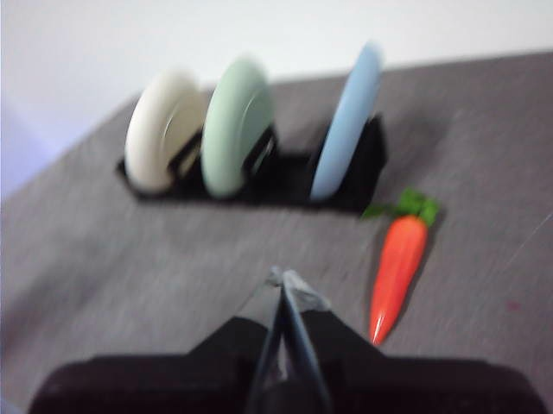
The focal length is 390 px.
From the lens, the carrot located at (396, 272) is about fifteen inches away.
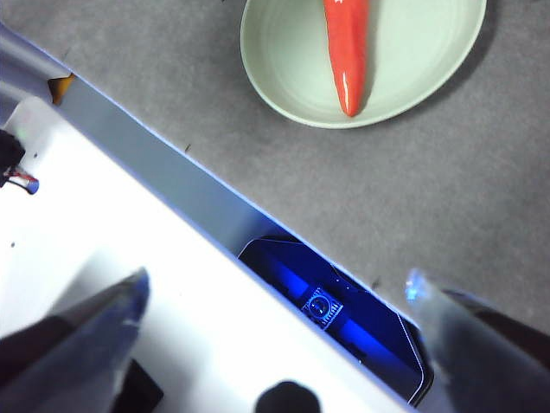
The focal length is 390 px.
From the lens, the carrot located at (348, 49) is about twelve inches away.
